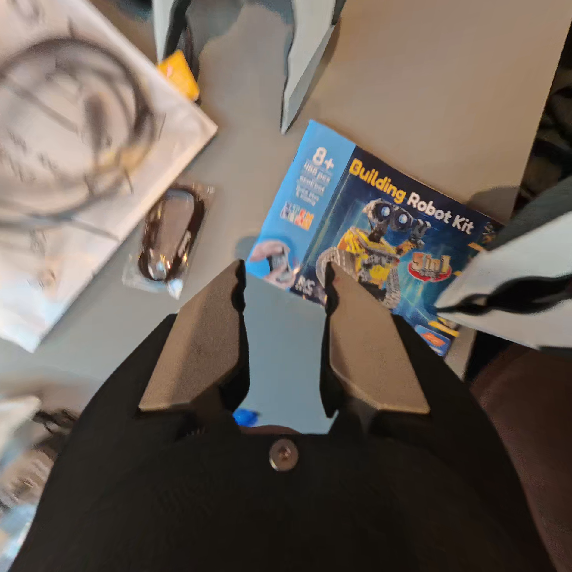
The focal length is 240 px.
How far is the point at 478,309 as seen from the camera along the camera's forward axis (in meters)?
0.161

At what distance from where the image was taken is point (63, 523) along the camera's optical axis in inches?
1.74

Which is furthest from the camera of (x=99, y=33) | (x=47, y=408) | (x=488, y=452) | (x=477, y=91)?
(x=47, y=408)

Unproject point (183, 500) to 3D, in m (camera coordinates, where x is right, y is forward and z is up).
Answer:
(-0.018, 0.044, -0.039)

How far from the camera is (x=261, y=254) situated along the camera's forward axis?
19.2 cm

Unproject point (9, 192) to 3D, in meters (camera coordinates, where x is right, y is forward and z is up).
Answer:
(-0.178, 0.156, 0.060)

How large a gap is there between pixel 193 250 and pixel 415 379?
0.577 feet

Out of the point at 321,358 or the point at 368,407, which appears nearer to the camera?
the point at 368,407

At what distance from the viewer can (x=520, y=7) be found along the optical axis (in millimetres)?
199

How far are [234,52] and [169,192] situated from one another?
0.388 ft

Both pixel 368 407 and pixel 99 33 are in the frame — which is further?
pixel 99 33

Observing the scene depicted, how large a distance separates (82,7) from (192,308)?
224mm

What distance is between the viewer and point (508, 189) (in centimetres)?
21.0

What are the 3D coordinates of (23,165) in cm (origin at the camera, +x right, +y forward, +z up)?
(-16.8, 15.5, 7.7)

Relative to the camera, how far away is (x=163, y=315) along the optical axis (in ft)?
0.642

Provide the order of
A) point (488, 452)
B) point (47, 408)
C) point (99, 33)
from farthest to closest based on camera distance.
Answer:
point (47, 408) → point (99, 33) → point (488, 452)

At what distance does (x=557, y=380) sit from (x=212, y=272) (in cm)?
28.6

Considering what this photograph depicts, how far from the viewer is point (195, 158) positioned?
18.9cm

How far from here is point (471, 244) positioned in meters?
0.204

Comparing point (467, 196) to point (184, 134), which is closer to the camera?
point (184, 134)

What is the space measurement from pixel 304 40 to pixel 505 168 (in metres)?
0.193

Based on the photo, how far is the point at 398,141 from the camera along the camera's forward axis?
19.9 cm

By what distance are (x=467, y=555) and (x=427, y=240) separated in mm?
203
